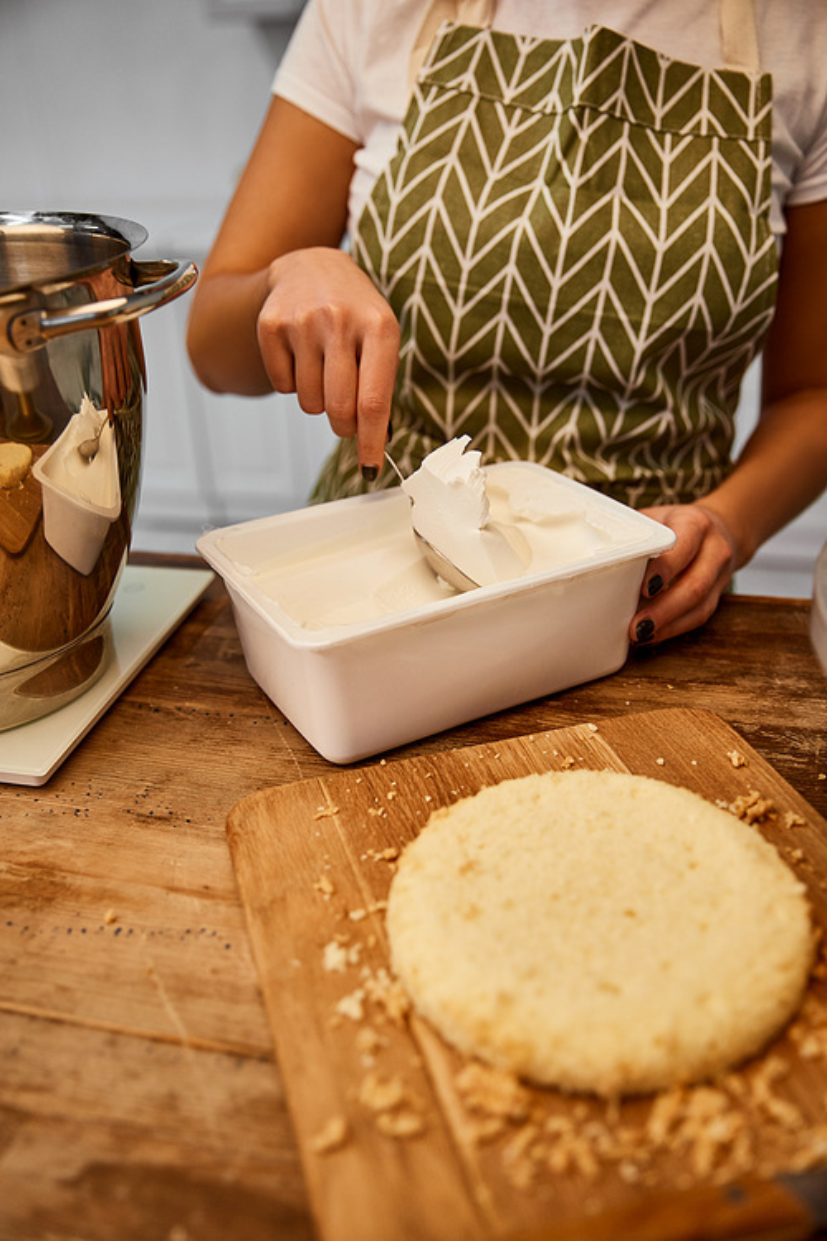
<question>Can the hand, opened 400 mm, get around the round sponge cake? Return a boolean.</question>
<answer>true</answer>
<question>What is the direct line distance between the white plastic container seen at (432, 636) and the round sponge cake seen at (599, 930)? Tell me briefly.</question>
<answer>Around 176 mm, point to point.</answer>
<question>Work out how far the round sponge cake is from the camera's viewpoint. Answer in a sentence.</question>
<answer>Its depth is about 510 mm.</answer>
<question>Estimate the camera's range to the white plastic container. Tell me briefly.</question>
<answer>Close to 618 mm.</answer>
<question>How long is it, the dollop of cream? Tell me briefly.</question>
<answer>77 mm end to end.</answer>
